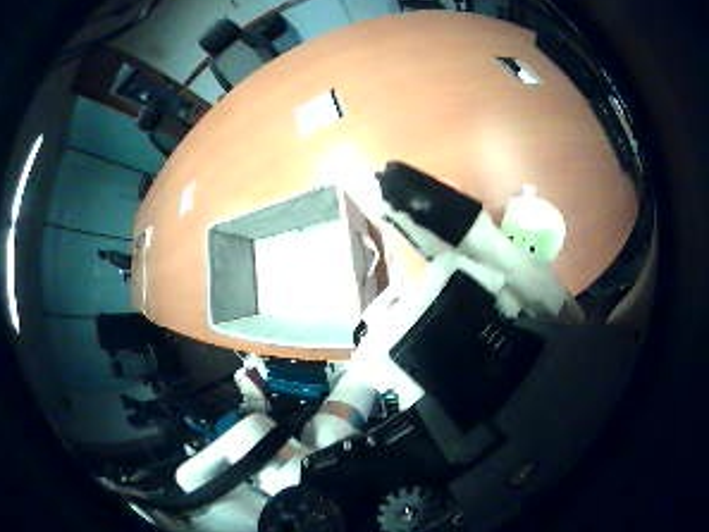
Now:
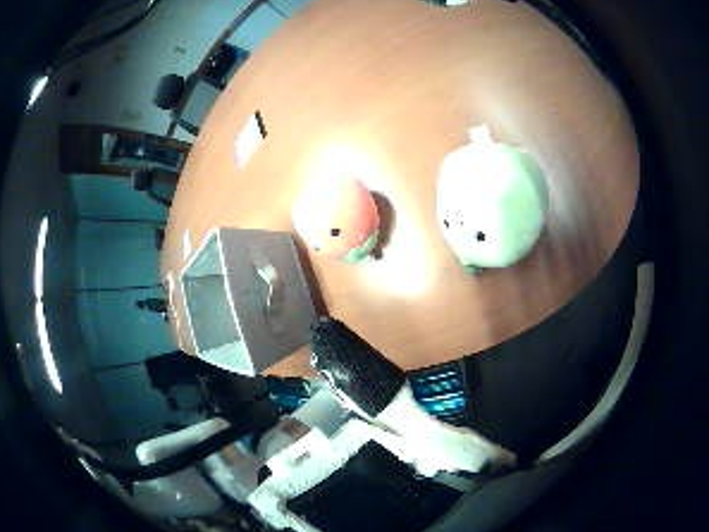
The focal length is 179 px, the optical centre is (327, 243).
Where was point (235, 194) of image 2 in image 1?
[286, 159]
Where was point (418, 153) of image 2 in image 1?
[487, 185]
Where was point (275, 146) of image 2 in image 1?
[351, 130]
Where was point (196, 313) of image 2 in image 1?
[218, 274]
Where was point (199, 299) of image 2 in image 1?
[222, 259]
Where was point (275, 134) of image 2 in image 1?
[352, 119]
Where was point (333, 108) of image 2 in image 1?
[423, 122]
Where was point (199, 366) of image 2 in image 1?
[155, 334]
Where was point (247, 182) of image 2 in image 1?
[308, 152]
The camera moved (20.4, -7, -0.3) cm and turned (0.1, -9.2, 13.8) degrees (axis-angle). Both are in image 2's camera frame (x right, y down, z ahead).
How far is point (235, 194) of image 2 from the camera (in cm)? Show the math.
Same point in image 1: (286, 159)
Lens distortion: too large to triangulate
Depth ≈ 54.4 cm
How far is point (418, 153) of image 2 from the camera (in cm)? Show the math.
Same point in image 1: (487, 185)
Lens distortion: too large to triangulate
Depth ≈ 23.6 cm
